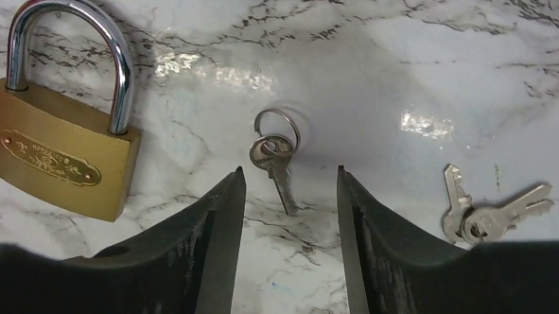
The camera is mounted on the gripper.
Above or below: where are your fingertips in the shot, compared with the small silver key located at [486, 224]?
Above.
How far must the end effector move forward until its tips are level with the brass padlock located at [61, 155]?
About 0.018 metres.
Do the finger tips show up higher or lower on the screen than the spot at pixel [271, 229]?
Higher.
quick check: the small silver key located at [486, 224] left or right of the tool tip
Right.
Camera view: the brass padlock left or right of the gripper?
Left.
